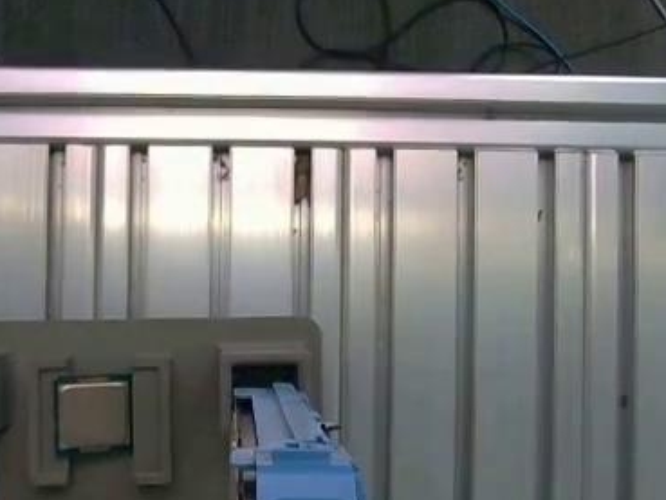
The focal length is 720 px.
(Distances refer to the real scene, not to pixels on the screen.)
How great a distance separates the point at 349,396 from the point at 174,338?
89mm

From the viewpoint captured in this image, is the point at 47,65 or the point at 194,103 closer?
the point at 194,103

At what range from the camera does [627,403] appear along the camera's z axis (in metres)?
0.370

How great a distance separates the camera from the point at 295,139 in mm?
354

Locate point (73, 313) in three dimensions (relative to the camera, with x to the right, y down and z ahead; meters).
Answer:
(-0.125, 0.030, 0.333)

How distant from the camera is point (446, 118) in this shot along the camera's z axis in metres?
0.369

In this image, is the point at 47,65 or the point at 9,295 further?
the point at 47,65

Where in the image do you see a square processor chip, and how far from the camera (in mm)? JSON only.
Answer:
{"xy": [92, 416], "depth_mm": 313}

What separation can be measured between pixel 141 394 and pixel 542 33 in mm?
1138

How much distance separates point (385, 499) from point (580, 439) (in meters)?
0.100

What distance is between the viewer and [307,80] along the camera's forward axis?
355 mm

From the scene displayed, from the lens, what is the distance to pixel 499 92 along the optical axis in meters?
0.367

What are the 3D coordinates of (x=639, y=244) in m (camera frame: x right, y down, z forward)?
(0.150, -0.002, 0.372)

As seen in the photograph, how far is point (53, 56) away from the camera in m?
1.168

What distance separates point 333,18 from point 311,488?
1.186m

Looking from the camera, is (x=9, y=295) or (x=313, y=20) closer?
(x=9, y=295)

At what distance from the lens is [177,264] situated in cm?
34.2

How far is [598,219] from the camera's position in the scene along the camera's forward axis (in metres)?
0.371
